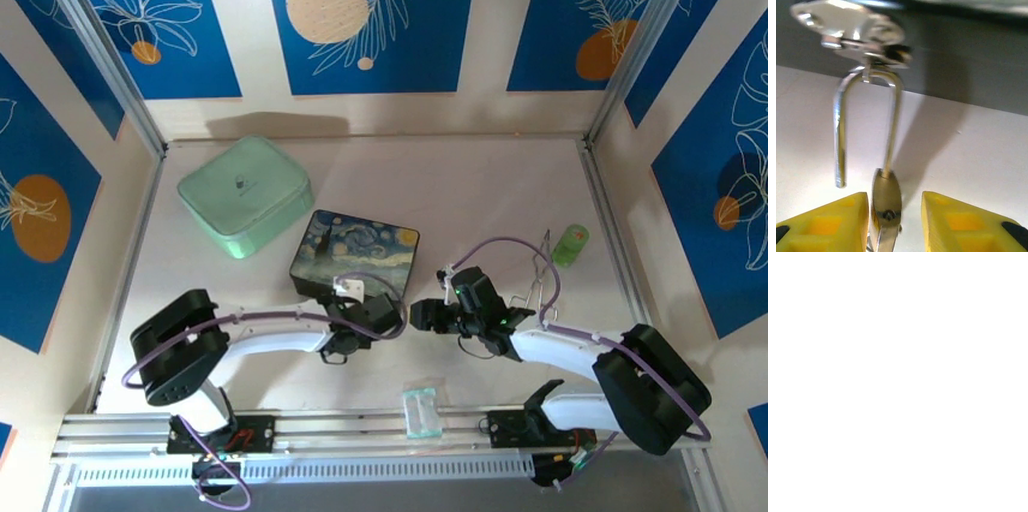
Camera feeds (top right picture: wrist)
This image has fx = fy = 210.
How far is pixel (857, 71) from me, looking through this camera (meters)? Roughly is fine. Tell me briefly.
The range from the camera to pixel (857, 71) is 0.06 m.
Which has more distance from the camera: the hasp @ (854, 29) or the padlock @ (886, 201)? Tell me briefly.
As for the padlock @ (886, 201) and the hasp @ (854, 29), the farther away is the padlock.
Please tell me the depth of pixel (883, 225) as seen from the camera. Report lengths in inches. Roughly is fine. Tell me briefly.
Relative to the camera, pixel (883, 225) sits at a depth of 3 in.
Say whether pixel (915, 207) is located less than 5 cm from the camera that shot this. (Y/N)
N
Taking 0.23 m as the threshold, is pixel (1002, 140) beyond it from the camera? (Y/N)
N
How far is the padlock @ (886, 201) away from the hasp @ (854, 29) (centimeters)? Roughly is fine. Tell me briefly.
The padlock @ (886, 201) and the hasp @ (854, 29) are 7 cm apart.
